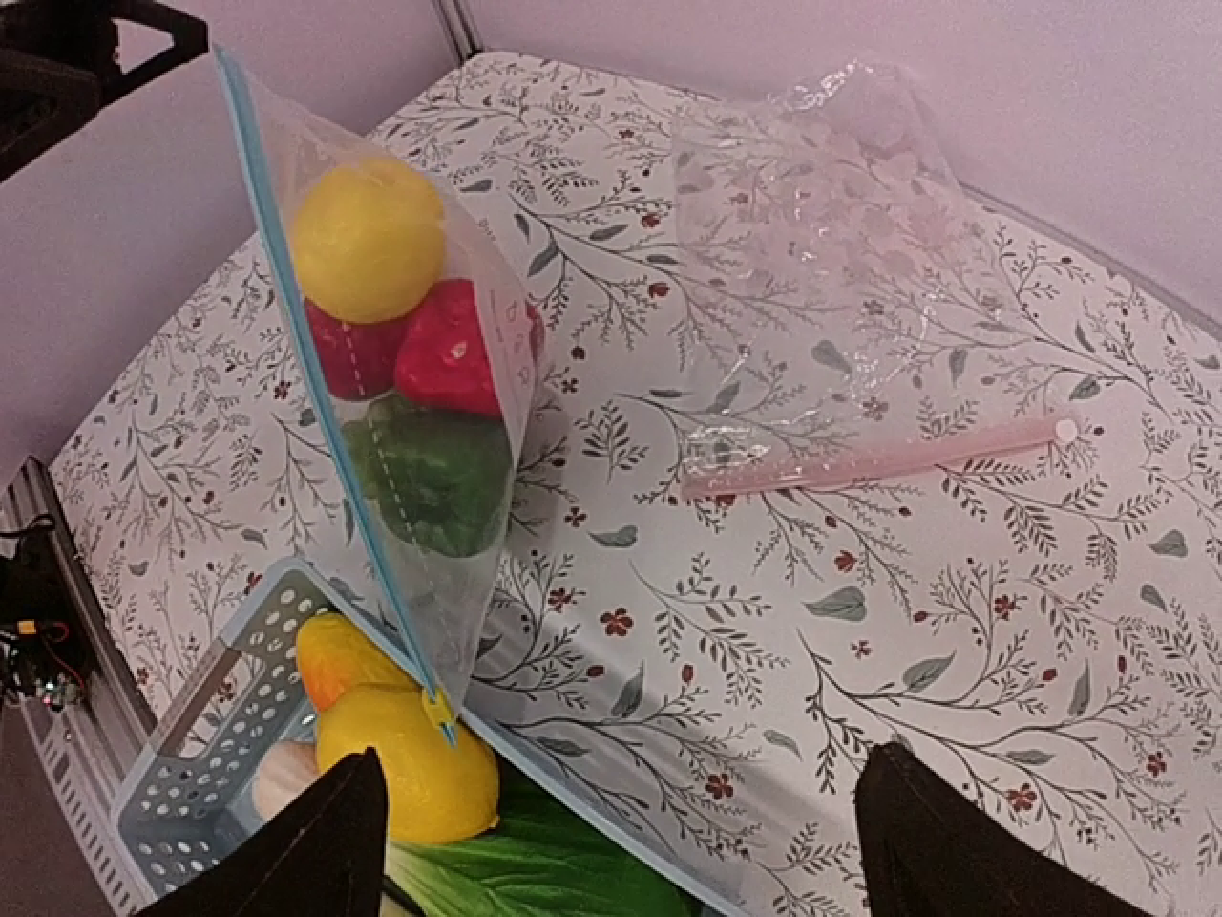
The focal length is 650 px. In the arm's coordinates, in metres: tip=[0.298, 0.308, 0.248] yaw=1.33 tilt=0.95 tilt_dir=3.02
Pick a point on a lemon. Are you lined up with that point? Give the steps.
Lemon: pixel (443, 791)
Where the gripper would land if lowered straight down: (703, 781)
Error right in the picture ≈ -0.096 m
Error up in the picture ≈ -0.004 m
Picture right, in the arm's axes = (cos(yaw), sin(yaw)) = (cos(1.33), sin(1.33)) = (0.238, 0.971)
Picture up, in the arm's axes = (-sin(yaw), cos(yaw)) = (-0.971, 0.238)
Move = error right * picture right + error up * picture up = -0.096 * (0.238, 0.971) + (-0.004) * (-0.971, 0.238) = (-0.019, -0.094) m
New position = tip + move = (0.298, 0.308) + (-0.019, -0.094) = (0.279, 0.214) m
Distance to move = sqrt((-0.019)^2 + (-0.094)^2) = 0.096 m
Lined up (within 0.02 m)? 0.096 >= 0.02, so no
